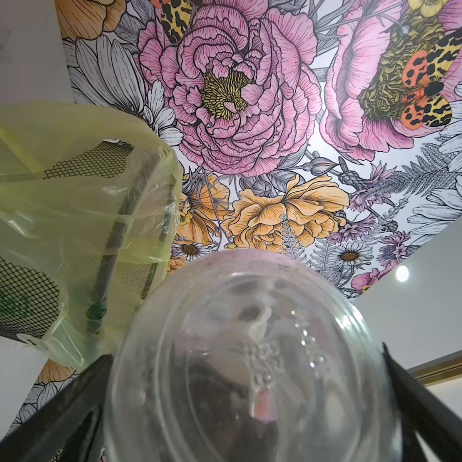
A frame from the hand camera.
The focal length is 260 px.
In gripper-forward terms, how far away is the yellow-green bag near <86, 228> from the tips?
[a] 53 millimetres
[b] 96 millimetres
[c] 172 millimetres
[b] 96 millimetres
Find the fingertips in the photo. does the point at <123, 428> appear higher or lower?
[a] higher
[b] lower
[b] lower
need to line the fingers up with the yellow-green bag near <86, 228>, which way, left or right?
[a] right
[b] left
[b] left
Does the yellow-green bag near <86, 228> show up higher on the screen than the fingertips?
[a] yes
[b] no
[a] yes
